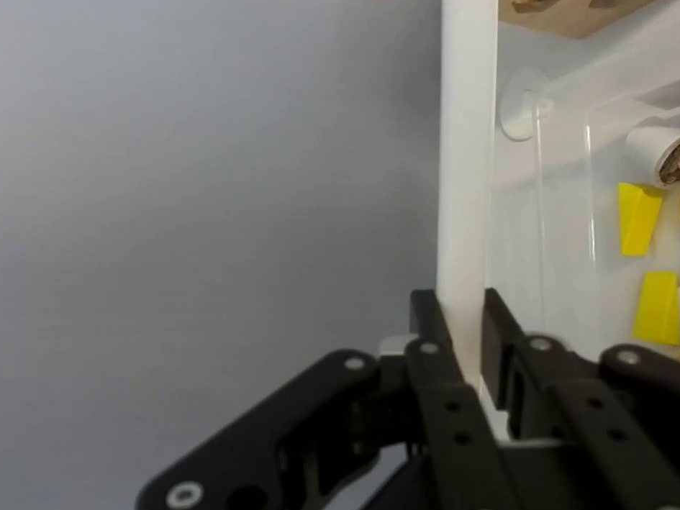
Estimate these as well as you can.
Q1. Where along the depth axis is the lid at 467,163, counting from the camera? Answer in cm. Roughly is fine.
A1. The lid at 467,163 is at a depth of 14 cm.

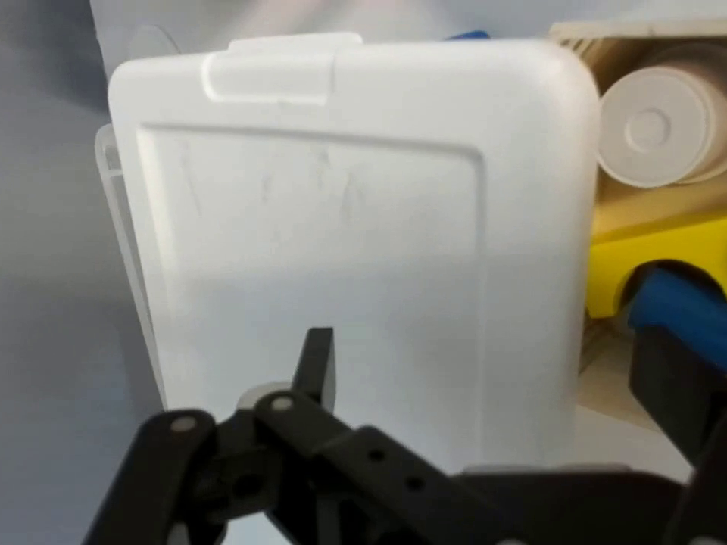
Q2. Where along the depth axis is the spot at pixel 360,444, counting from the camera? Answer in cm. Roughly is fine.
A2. The spot at pixel 360,444 is at a depth of 9 cm.

